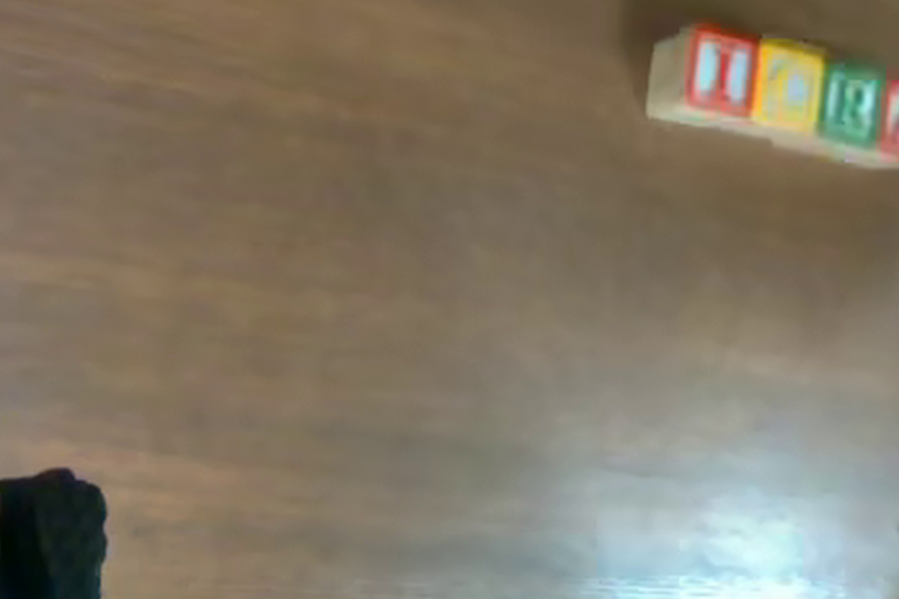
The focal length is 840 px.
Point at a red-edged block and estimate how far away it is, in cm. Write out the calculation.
Position in the image: (724, 50)
Edge pixels: (713, 109), (728, 35)
Size in the image = √((728 - 713)² + (109 - 35)²) = 76 px
Physical size ≈ 2.9 cm
Depth = focal length × physical size / size in the image = 840 × 2.9 / 76 = 32.1 cm
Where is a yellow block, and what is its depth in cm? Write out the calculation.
Position in the image: (791, 60)
Edge pixels: (782, 126), (794, 42)
Size in the image = √((794 - 782)² + (126 - 42)²) = 85 px
Physical size ≈ 3.4 cm
Depth = focal length × physical size / size in the image = 840 × 3.4 / 85 = 33.6 cm
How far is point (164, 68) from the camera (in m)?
0.282
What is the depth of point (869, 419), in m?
0.375
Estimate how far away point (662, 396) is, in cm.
34.1
